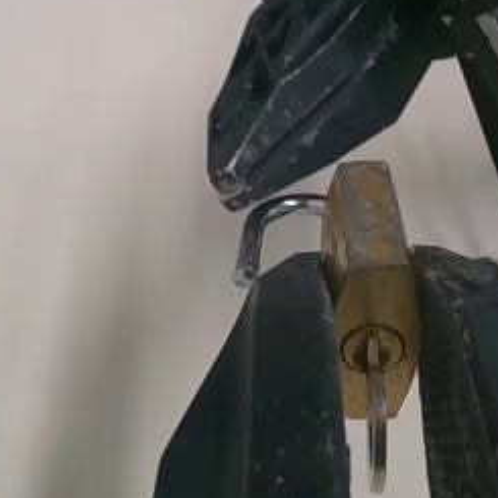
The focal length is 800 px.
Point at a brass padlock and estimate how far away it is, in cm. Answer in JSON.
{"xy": [370, 269], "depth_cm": 9.5}
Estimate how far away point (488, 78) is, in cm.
16.7
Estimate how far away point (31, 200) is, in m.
0.319
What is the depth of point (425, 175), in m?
0.393
